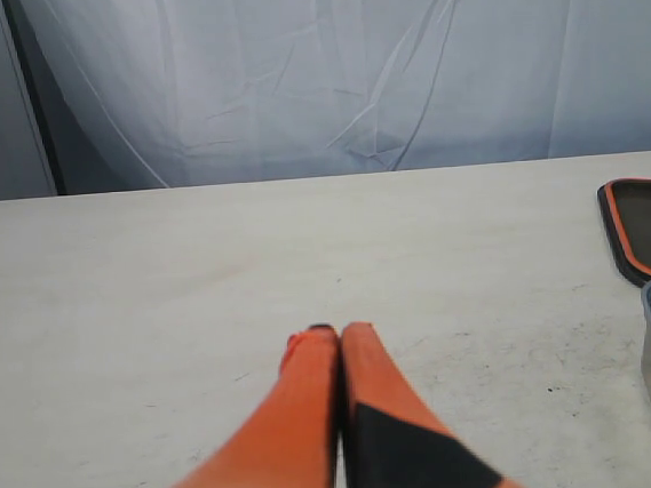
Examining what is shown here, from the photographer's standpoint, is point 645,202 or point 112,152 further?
point 112,152

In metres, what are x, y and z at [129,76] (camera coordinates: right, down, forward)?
(-0.233, -0.201, 0.671)

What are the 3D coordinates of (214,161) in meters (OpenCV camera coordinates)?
(-0.143, -0.106, 0.725)

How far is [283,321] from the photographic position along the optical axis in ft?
1.467

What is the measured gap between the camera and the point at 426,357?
0.407 m

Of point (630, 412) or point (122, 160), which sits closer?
point (630, 412)

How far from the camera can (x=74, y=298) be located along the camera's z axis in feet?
1.603

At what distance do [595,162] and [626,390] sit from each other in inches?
16.53

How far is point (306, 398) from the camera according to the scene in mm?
87

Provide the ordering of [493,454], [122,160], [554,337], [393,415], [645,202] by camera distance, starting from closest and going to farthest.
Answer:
[393,415]
[493,454]
[554,337]
[645,202]
[122,160]

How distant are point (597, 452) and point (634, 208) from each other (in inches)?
13.15

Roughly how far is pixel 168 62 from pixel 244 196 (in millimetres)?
184

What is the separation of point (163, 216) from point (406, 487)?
0.584 metres

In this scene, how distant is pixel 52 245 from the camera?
572 mm

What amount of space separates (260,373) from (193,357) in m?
0.054

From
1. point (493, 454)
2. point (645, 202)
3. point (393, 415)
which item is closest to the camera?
point (393, 415)

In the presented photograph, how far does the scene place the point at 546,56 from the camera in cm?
71.1

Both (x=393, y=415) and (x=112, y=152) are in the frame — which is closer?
(x=393, y=415)

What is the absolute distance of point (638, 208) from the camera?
582 millimetres

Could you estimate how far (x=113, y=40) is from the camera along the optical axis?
648 millimetres

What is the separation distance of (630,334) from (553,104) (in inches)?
16.40

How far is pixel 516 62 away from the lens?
712 mm

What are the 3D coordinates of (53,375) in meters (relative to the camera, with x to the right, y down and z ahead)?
(-0.191, 0.092, 0.407)
